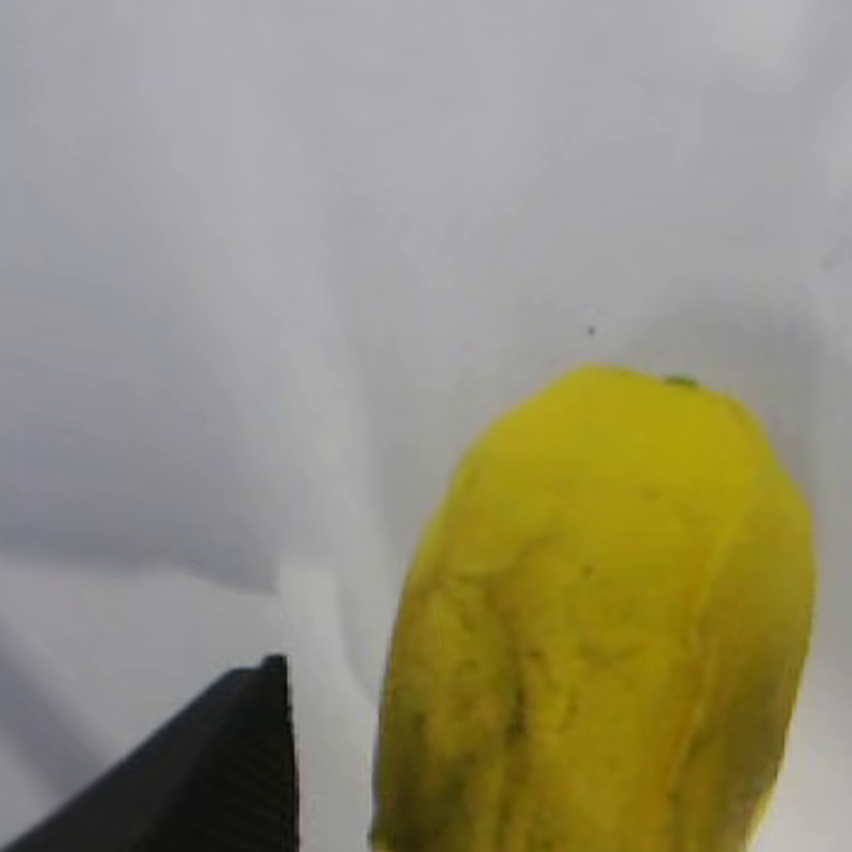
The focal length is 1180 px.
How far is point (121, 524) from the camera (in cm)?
15.8
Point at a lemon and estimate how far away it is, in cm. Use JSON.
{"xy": [590, 689], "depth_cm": 10.6}
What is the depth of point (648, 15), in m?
0.148
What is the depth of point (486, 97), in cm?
15.0
